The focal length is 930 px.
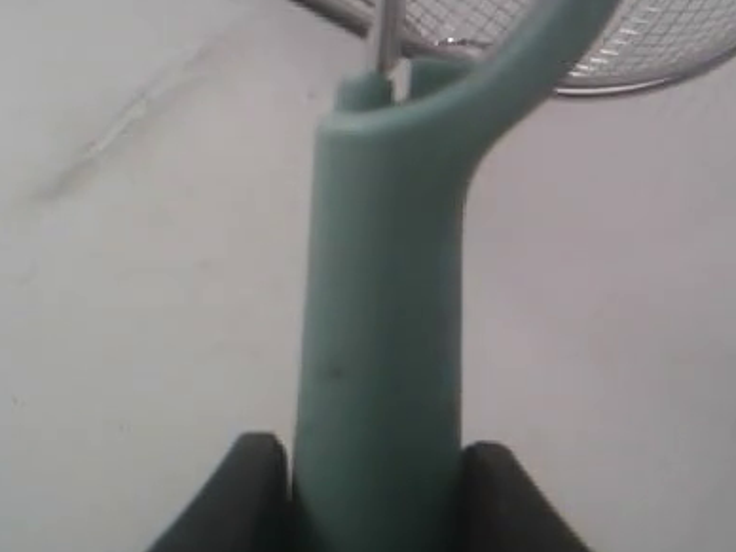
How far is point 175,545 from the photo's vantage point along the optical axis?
0.292 feet

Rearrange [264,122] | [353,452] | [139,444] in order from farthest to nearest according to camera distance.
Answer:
[264,122] → [139,444] → [353,452]

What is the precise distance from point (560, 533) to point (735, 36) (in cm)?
22.8

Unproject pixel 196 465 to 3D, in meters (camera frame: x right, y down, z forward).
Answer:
(-0.053, 0.059, 0.292)

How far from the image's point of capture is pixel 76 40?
1.075 feet

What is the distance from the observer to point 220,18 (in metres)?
0.337

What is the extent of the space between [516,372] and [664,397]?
2.02 inches

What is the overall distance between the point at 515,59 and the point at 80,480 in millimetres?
224

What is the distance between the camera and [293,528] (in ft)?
0.355

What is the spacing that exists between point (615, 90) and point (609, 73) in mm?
15

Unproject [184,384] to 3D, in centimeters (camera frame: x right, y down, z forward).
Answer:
(-5.8, 3.4, 29.9)

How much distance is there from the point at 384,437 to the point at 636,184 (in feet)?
0.841

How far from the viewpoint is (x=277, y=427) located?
0.983ft

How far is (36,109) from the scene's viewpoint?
0.319 meters

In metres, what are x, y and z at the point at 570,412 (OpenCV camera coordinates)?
(0.067, 0.045, 0.312)

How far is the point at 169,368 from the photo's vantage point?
30.0cm

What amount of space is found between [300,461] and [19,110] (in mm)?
248

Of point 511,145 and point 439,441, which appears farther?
point 511,145

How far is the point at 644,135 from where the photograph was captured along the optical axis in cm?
34.4

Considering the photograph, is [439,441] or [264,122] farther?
[264,122]

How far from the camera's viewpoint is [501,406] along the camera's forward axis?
31.0 centimetres

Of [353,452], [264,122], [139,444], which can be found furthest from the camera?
[264,122]

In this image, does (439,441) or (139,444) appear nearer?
(439,441)
